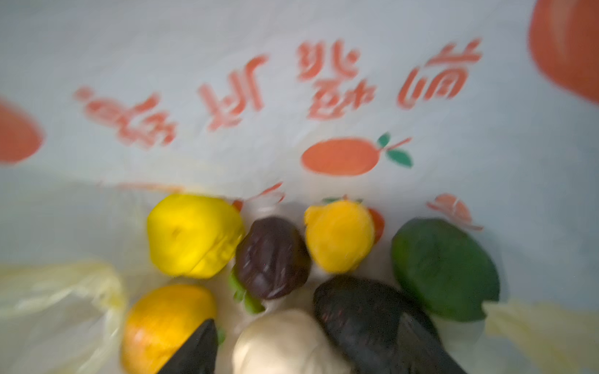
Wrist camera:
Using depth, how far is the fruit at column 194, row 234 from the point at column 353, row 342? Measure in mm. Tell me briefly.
Close to 125 mm.
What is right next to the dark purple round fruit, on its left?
A bright yellow fruit
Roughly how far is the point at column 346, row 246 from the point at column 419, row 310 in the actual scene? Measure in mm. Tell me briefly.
That's roughly 63 mm.
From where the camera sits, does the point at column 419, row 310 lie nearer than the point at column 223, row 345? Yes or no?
yes
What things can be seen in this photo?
A white plastic bag with red print, two yellow fruits, an orange fruit, a dark purple fruit, a pale cream fruit, a black oval fruit, a dark green fruit, and dark gripper tips at the bottom edge.
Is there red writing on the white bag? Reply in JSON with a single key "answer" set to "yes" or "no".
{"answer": "yes"}
